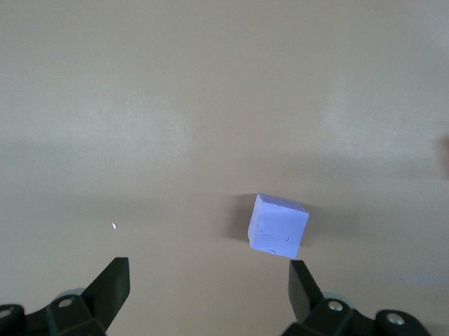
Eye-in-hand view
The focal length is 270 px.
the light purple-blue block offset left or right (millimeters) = right 73
